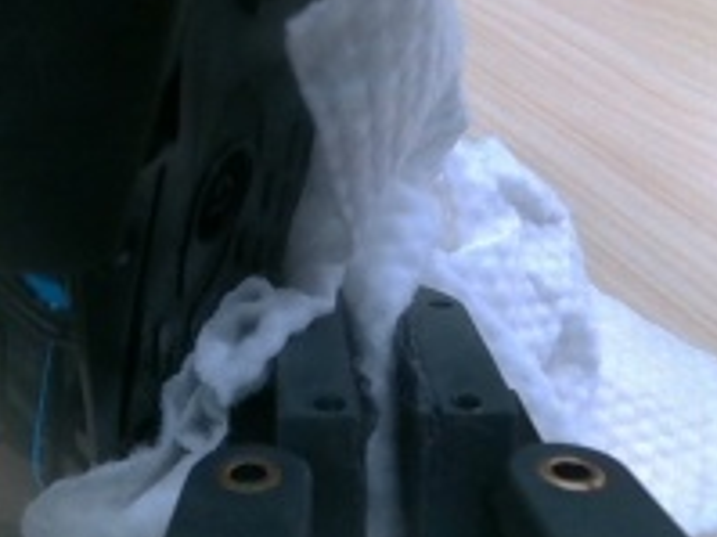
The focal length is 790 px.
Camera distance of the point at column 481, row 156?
0.112 m.
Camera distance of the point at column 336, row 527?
0.072 m.
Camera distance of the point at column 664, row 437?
0.109 m.
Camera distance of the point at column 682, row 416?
0.113 m.
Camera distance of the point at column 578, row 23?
0.329 m.
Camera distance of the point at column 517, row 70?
0.309 m.
